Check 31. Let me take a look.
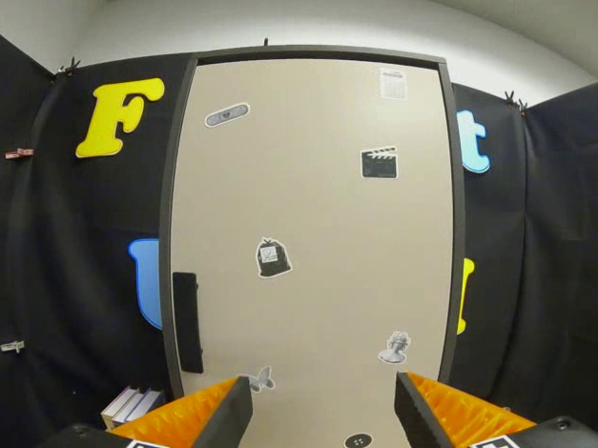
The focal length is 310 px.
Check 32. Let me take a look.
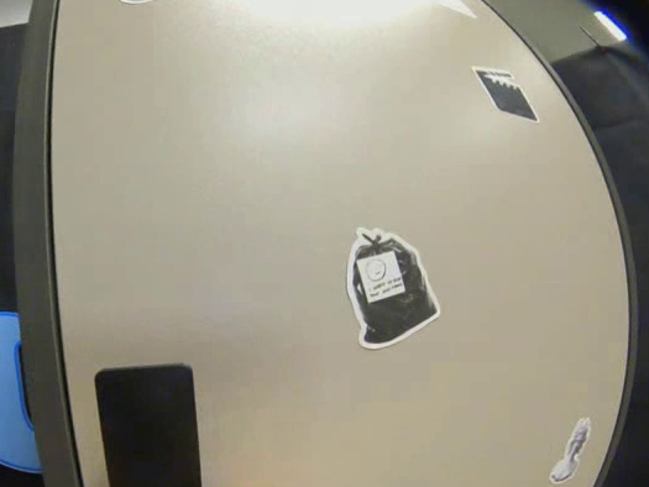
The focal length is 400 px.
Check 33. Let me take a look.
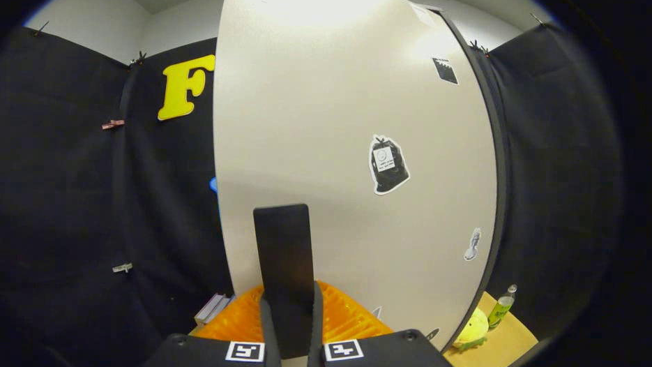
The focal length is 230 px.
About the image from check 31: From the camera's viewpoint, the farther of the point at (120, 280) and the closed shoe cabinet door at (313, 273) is the point at (120, 280).
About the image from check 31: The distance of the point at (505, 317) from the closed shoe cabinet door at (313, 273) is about 100.1 centimeters.
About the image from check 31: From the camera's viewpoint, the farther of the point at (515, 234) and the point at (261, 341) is the point at (515, 234).
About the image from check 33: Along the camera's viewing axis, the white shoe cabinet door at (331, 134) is 17.4 centimeters out.
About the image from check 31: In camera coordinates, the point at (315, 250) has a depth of 35.7 centimeters.
